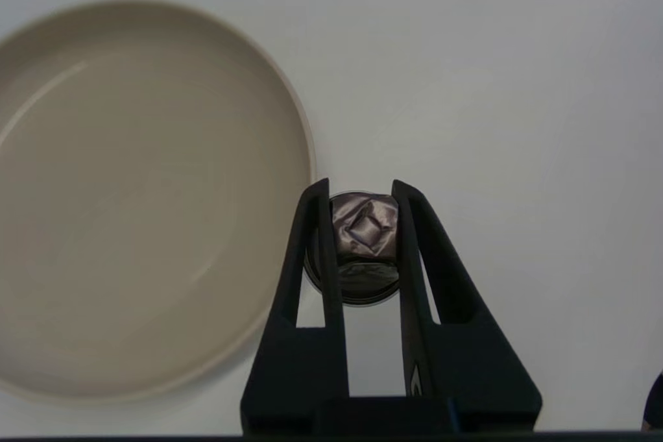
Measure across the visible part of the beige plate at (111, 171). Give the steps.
Real size ≈ 21.3 cm
Edges: (111, 2), (111, 399)
Size in pixels = 399 − 2 = 397 px
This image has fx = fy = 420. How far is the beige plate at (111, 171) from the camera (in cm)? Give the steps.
Distance from the camera = focal length × real size ÷ size in pixels = 420 × 21.3 ÷ 397 = 22.5 cm
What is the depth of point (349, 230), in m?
0.11
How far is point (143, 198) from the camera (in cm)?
23.6
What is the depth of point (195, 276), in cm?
22.7
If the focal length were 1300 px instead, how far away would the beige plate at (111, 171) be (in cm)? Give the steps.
Distance from the camera = focal length × real size ÷ size in pixels = 1300 × 21.3 ÷ 397 = 69.7 cm
